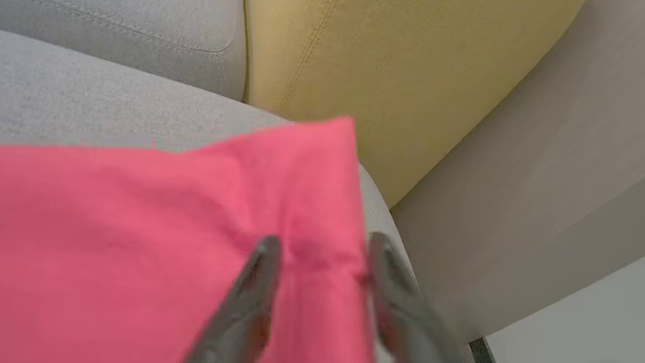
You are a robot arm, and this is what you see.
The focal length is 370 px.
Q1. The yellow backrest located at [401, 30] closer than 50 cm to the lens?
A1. Yes

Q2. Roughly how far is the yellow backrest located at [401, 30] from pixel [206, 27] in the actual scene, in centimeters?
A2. 23.2 cm

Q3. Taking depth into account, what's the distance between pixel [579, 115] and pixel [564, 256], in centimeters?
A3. 18.3 cm

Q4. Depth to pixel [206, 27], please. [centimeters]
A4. 46.0 cm

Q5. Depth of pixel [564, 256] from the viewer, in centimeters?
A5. 47.8 cm

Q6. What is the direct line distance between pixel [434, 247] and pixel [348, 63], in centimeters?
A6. 32.4 cm

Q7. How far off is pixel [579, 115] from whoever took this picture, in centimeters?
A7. 44.0 cm

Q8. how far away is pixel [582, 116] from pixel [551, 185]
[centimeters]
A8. 8.6 cm

